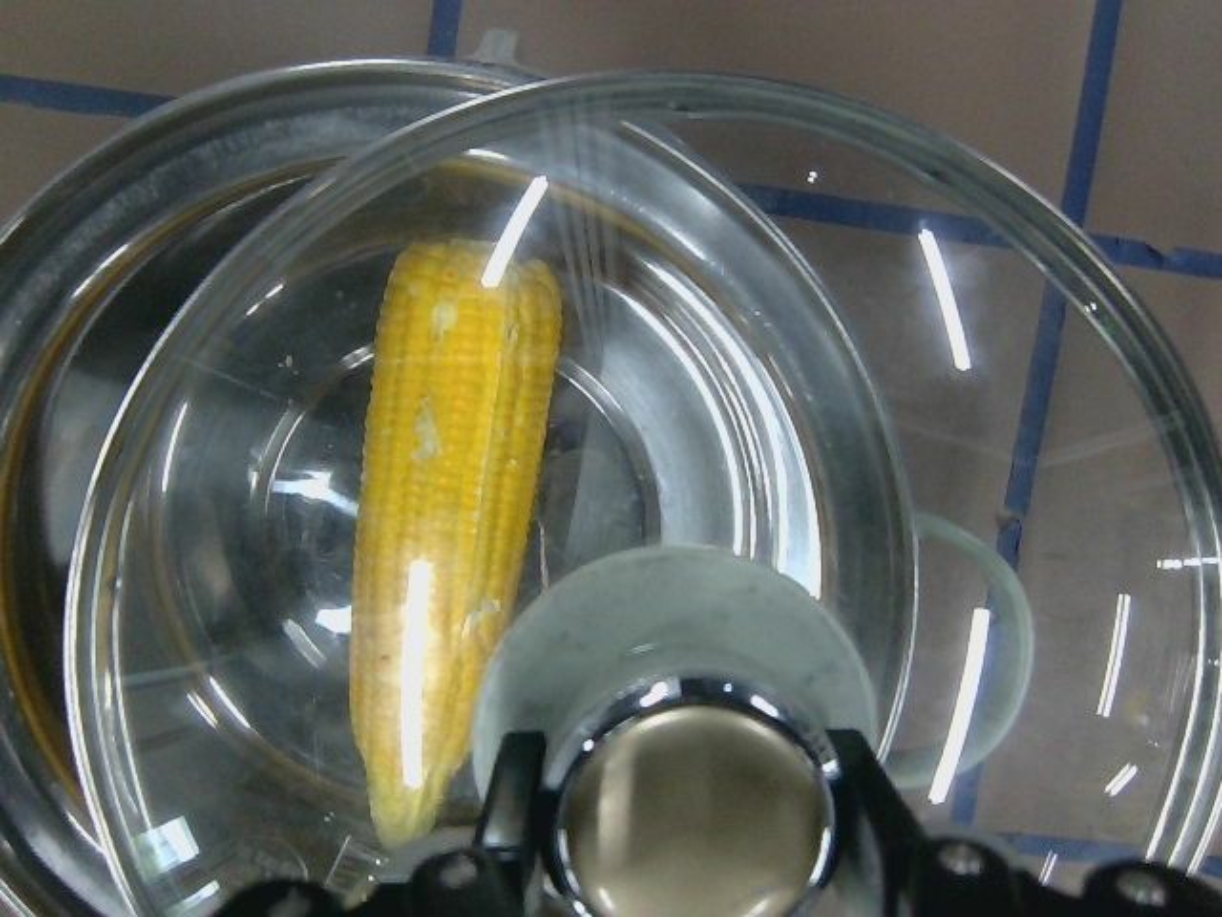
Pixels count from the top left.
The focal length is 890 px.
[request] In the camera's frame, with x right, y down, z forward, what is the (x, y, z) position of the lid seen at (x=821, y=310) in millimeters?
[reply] (54, -39, 231)
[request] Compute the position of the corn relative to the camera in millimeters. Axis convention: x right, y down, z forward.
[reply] (-40, -28, 235)
